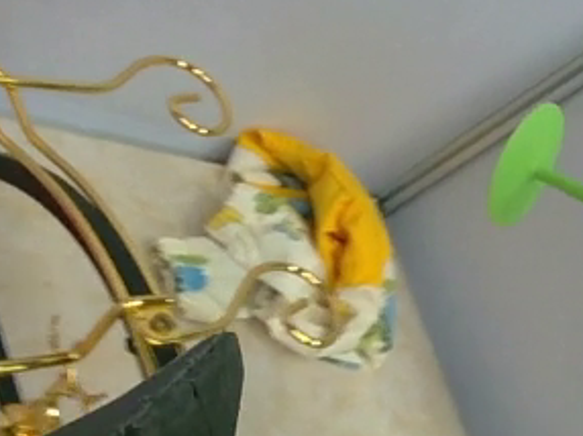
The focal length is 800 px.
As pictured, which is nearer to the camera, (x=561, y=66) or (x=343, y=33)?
(x=343, y=33)

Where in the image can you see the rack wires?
(56, 80)

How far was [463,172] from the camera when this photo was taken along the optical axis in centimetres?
101.9

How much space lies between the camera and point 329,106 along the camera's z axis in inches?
33.87

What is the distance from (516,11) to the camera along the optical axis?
31.47 inches

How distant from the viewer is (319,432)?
0.742 metres

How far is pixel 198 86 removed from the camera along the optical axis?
76.3 centimetres

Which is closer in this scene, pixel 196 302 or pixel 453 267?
pixel 196 302

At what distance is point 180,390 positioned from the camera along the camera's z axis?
11.8 centimetres

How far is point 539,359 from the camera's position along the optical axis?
0.913 metres

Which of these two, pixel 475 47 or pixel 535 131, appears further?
pixel 475 47

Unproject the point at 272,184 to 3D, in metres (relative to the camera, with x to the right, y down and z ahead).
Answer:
(-0.018, -0.034, 0.828)

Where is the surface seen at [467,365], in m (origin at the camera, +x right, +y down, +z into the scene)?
(0.222, 0.186, 0.977)

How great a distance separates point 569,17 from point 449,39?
143mm

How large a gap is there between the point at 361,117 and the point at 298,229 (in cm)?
19.6

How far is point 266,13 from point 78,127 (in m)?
0.192

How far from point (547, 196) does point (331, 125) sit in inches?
10.90

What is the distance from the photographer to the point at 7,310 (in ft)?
1.932
